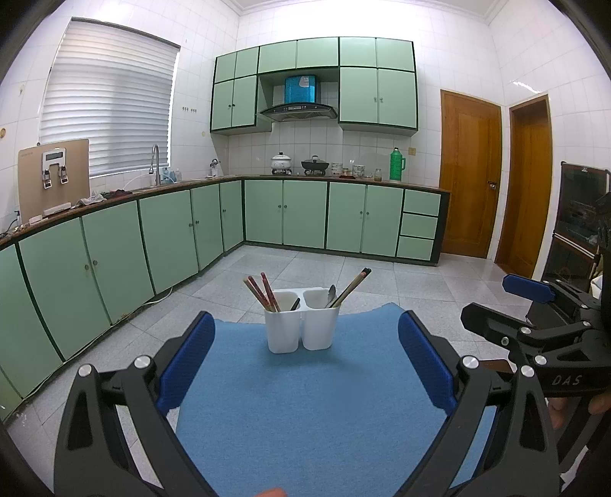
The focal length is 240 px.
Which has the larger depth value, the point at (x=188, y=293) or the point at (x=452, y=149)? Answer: The point at (x=452, y=149) is the farther one.
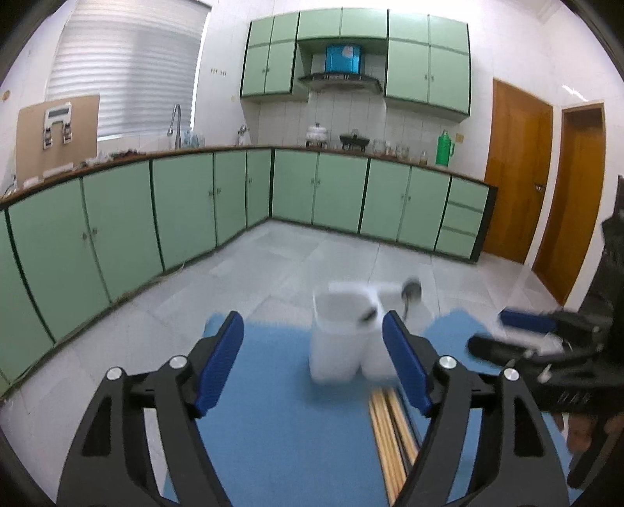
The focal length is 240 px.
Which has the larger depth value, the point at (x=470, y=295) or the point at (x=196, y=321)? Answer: The point at (x=470, y=295) is the farther one.
